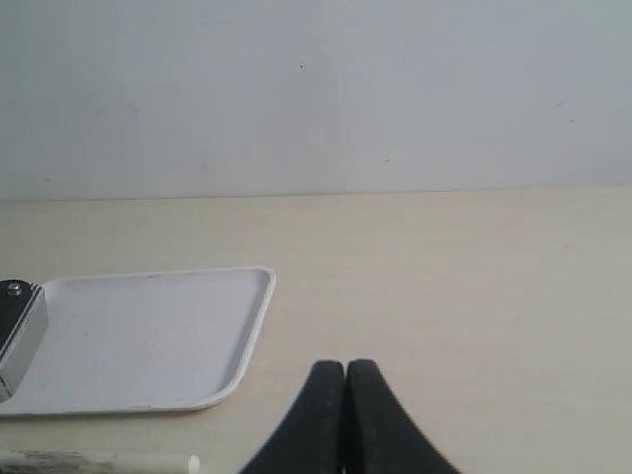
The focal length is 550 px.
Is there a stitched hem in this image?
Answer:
No.
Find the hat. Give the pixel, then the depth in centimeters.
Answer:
I don't see any hat in this image.
